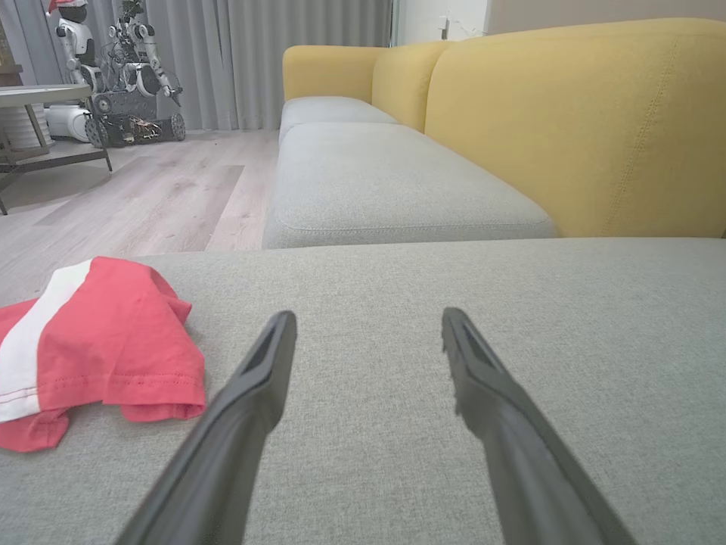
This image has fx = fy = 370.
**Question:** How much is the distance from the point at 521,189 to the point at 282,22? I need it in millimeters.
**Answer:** Just about 3255 mm.

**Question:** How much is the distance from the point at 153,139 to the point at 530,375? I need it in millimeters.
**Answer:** Just about 3360 mm.

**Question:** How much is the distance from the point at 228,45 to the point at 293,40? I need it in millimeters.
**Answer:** Just about 560 mm.

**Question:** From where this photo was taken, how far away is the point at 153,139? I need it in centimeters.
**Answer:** 290.4 cm, roughly.

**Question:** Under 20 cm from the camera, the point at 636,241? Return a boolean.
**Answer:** False

